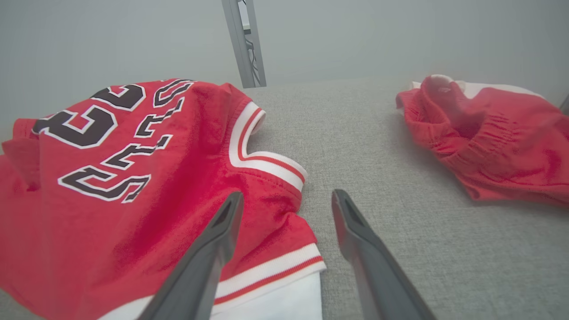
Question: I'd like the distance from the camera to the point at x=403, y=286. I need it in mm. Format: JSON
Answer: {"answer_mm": 61}

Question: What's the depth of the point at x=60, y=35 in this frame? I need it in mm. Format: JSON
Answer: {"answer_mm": 534}

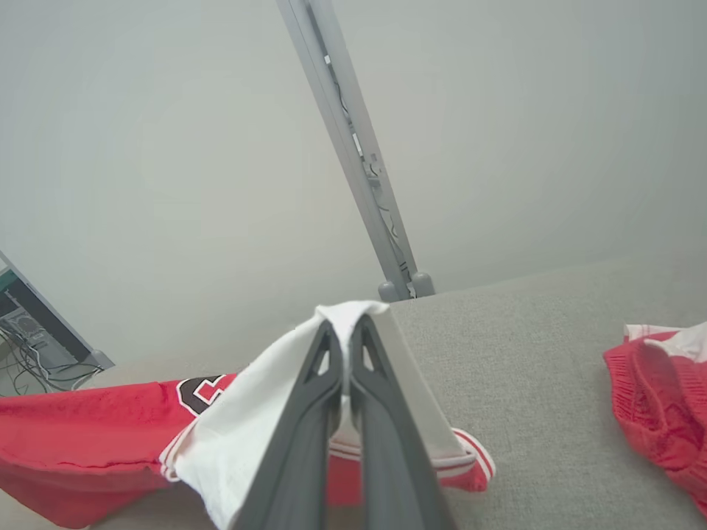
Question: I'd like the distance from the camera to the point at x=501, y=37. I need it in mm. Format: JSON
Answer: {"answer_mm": 531}

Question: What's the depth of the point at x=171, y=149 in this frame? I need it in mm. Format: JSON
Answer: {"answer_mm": 696}

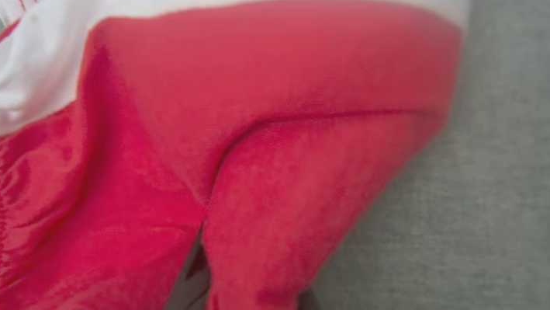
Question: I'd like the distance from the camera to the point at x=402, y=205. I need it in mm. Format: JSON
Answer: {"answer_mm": 87}

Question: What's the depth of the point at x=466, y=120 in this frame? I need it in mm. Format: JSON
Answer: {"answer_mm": 86}

